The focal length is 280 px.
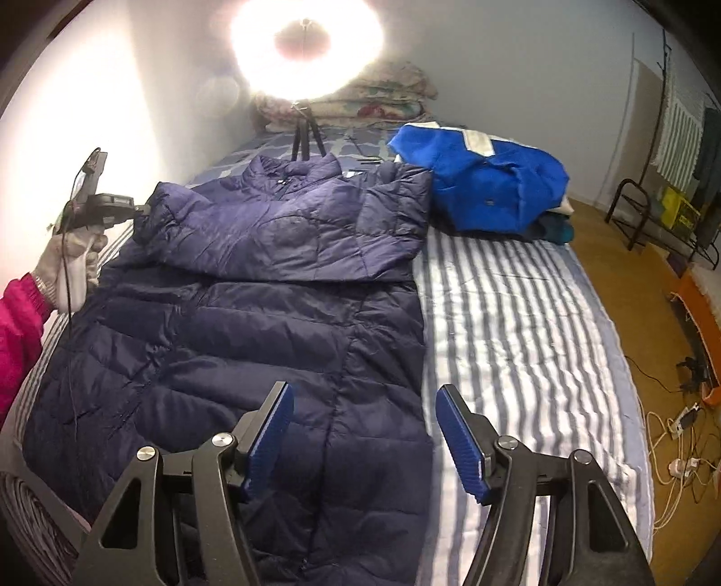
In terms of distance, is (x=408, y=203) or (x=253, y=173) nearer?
(x=408, y=203)

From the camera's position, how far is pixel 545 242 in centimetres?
39.6

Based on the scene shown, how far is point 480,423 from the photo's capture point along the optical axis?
0.09 meters

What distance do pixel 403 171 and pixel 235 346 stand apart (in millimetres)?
336

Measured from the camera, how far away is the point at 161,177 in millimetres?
568

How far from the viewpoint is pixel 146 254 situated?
34.7 cm

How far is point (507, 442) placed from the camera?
2.91 inches

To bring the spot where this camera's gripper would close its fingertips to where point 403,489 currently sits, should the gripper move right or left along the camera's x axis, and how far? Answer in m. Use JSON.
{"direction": "right", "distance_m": 0.027}

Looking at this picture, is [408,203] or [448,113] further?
[448,113]

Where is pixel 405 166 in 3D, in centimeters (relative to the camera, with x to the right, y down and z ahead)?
(6.7, -22.1, 38.0)

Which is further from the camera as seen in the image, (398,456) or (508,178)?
(508,178)

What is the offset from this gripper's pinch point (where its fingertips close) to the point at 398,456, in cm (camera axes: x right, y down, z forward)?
(2.4, 6.4, 4.4)

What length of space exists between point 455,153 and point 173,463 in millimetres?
490

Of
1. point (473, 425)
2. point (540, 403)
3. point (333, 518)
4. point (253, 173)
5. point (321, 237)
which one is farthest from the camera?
point (253, 173)

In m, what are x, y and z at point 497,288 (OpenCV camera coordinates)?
(0.167, -0.028, 0.313)

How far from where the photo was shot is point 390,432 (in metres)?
0.19

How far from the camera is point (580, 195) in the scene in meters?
1.36

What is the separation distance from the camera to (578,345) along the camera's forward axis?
257 millimetres

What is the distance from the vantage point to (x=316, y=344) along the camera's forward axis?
0.798 ft

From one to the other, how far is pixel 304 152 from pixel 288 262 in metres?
0.37

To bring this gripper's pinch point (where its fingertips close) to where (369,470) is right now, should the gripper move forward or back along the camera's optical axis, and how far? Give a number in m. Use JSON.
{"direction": "forward", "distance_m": 0.039}

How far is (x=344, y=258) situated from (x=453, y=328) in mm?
143

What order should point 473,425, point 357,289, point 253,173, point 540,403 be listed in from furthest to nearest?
point 253,173 → point 357,289 → point 540,403 → point 473,425

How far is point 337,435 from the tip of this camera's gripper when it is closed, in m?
0.08

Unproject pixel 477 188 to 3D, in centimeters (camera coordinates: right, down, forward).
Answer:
(17.0, -18.0, 35.5)

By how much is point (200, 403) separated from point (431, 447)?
18.3cm

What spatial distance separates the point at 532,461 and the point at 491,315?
0.808 ft
